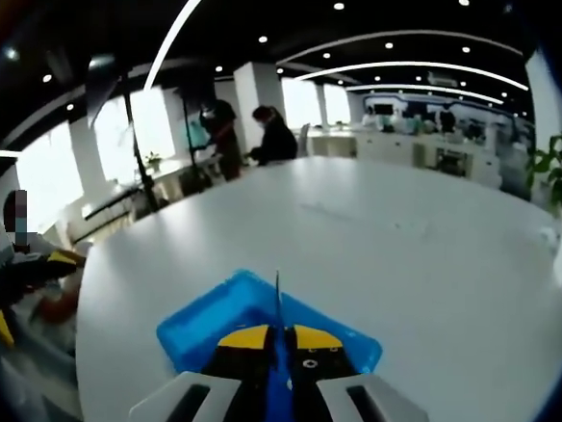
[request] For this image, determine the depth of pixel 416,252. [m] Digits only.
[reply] 0.275
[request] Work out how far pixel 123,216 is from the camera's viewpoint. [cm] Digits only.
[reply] 333.6
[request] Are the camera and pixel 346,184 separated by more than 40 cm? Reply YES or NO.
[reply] YES
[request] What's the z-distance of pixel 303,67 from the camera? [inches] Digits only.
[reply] 159.2
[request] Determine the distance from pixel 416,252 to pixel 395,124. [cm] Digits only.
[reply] 551.8
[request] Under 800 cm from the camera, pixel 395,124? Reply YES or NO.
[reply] YES
